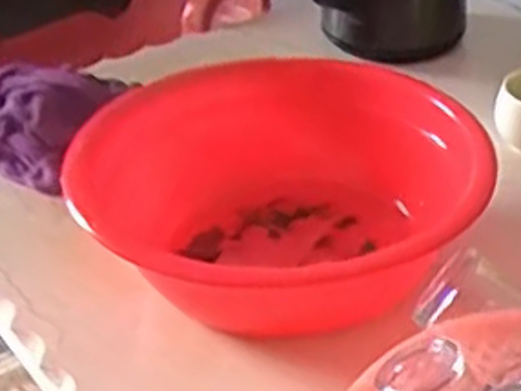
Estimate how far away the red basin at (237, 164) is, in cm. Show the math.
Edge pixels: (59, 179), (497, 179)
True size: about 34.2 cm
Size in pixels = 497 - 59 = 438 px
Focal length: about 1020 px
Distance = focal length * true size / size in pixels = 1020 * 34.2 / 438 = 79.6 cm
